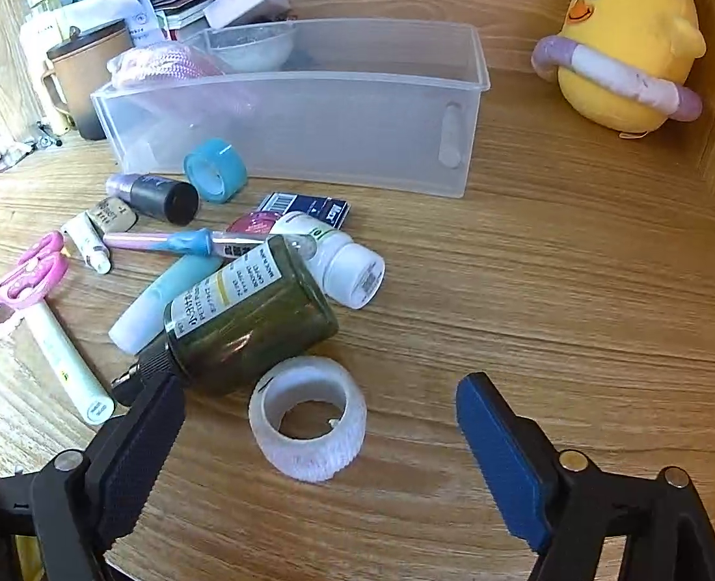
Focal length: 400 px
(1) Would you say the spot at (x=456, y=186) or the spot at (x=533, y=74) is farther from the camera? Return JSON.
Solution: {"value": "spot at (x=533, y=74)"}
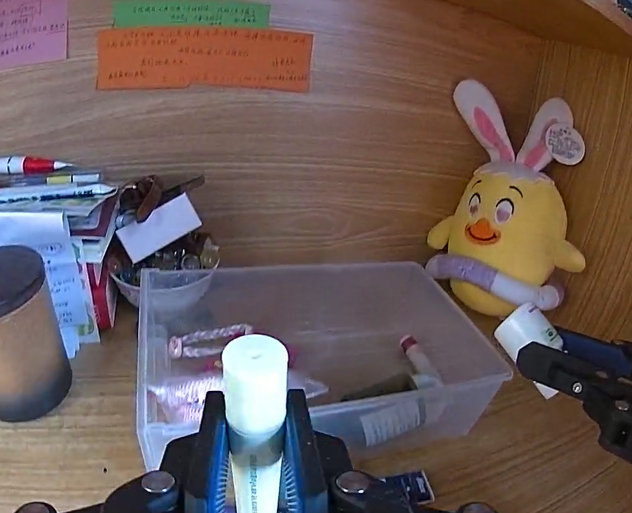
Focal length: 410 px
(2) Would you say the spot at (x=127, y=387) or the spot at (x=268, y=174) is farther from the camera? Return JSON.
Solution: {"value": "spot at (x=268, y=174)"}
